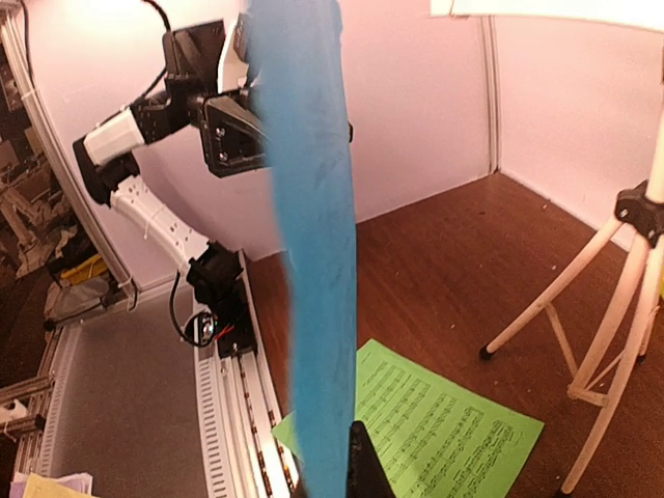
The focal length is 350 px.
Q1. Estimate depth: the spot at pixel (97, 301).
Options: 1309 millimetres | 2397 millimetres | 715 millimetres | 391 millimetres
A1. 715 millimetres

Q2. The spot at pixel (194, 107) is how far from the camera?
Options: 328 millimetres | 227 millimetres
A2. 328 millimetres

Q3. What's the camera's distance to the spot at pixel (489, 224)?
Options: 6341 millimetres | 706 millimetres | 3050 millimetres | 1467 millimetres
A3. 706 millimetres

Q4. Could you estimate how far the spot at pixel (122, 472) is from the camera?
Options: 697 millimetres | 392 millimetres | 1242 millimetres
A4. 392 millimetres

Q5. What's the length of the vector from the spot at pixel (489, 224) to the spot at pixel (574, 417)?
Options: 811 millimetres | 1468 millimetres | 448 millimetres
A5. 448 millimetres

